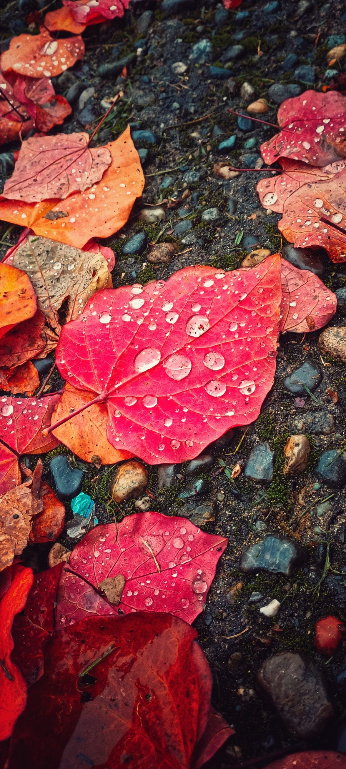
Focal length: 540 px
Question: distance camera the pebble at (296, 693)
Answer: Maybe 15 cm.

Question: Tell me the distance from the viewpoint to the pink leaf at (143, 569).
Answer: Somewhere near 17 cm.

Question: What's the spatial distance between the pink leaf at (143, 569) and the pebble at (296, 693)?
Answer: My estimate is 6 cm.

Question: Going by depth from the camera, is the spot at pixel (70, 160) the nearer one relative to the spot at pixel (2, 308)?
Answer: no

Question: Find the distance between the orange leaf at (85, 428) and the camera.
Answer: About 20 cm from the camera.

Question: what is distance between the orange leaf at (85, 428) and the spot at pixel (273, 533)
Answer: About 8 cm, straight-line.

